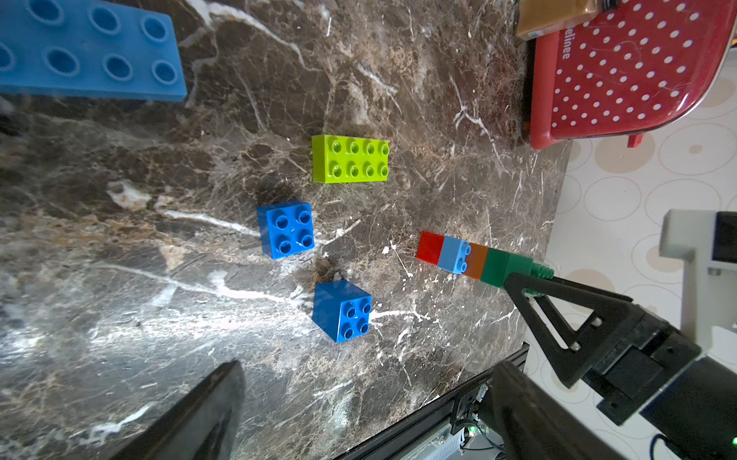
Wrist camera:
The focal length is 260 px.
Farther one, the spot at (387, 368) or the blue oblong brick at (87, 48)?
spot at (387, 368)
Looking at this photo, what's the depth of the spot at (486, 408) in centimetres? Roughly is fine. Leave out the unit.
49
How far does the spot at (387, 368) sit from the blue oblong brick at (87, 48) in centimetres? Roughly is fine. Leave out the unit.
34
Range to the spot at (271, 433) in centimetres? Roughly is fine. Leave out the unit.
22
Estimate depth: the spot at (159, 90). Measure in centimetres. Roughly is fine. Leave out the unit.
12
Estimate how far from the lens the spot at (238, 282) is. Measure in centimetres. Roughly is fine. Leave out the unit.
18
